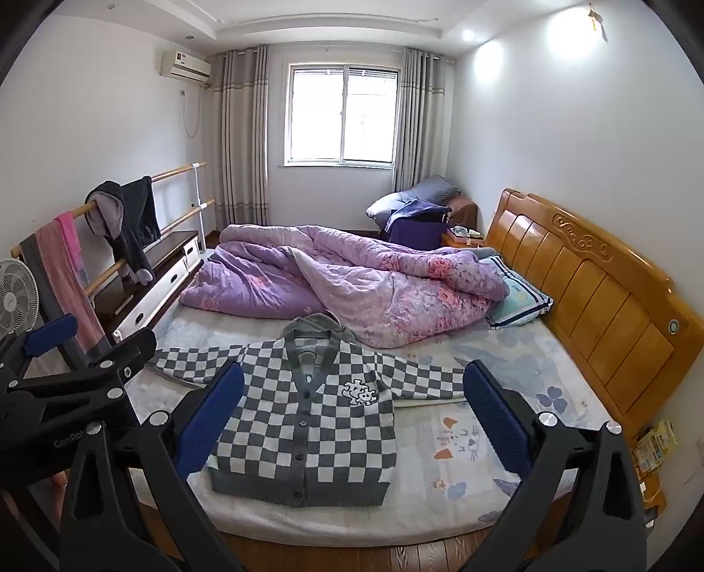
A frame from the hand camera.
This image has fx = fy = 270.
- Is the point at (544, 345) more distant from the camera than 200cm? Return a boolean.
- false
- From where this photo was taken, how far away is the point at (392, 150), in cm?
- 317.2cm
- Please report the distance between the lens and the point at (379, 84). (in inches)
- 109.9in
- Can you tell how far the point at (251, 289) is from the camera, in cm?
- 127.3cm
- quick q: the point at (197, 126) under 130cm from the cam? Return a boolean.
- false
